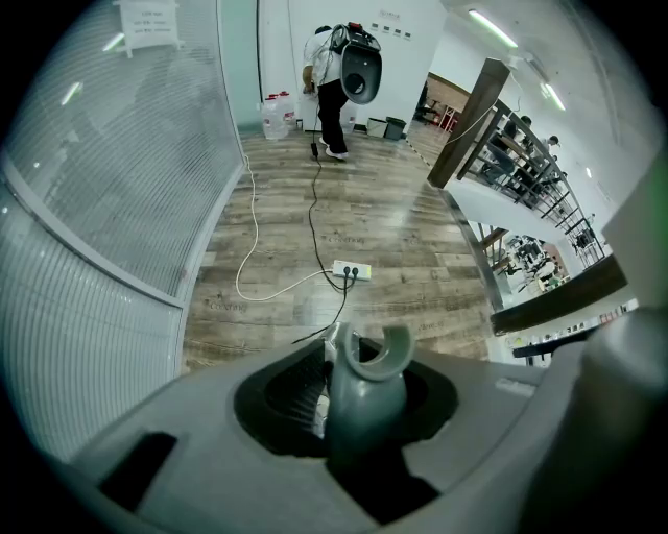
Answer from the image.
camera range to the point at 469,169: 130 cm
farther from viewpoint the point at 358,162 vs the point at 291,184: The point at 358,162
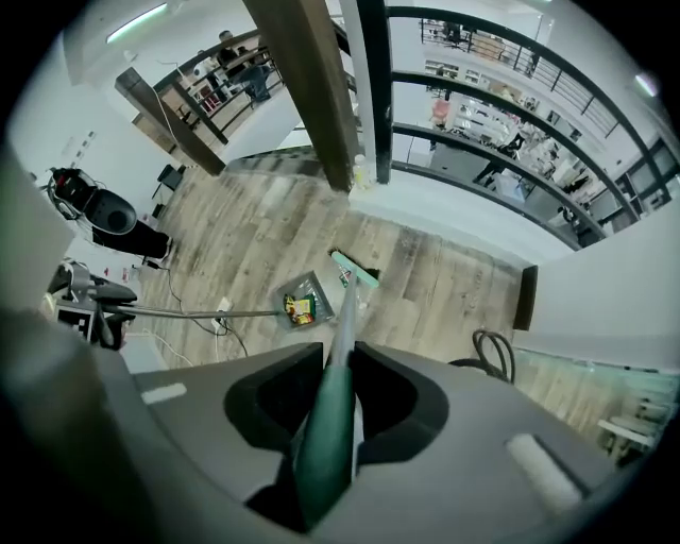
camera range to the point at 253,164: 120 cm
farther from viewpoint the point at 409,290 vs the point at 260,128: The point at 260,128
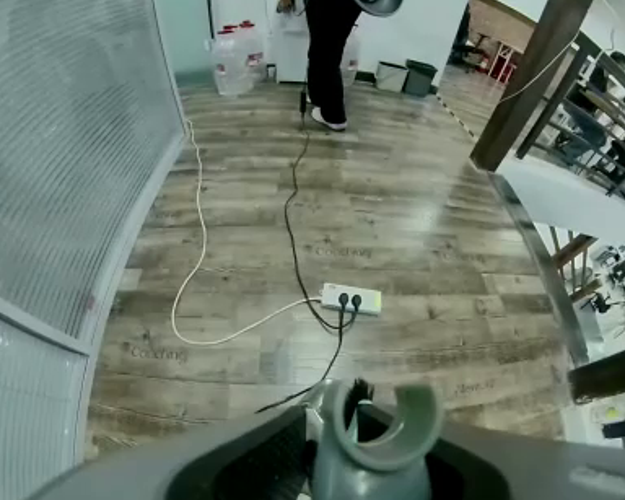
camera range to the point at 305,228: 105 cm
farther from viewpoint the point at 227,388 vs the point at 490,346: The point at 490,346
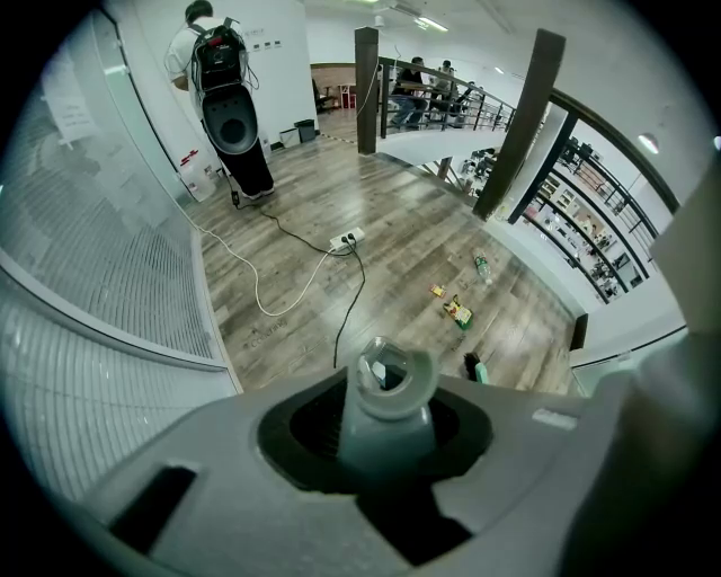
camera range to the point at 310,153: 181 cm
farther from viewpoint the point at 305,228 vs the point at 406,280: The point at 305,228
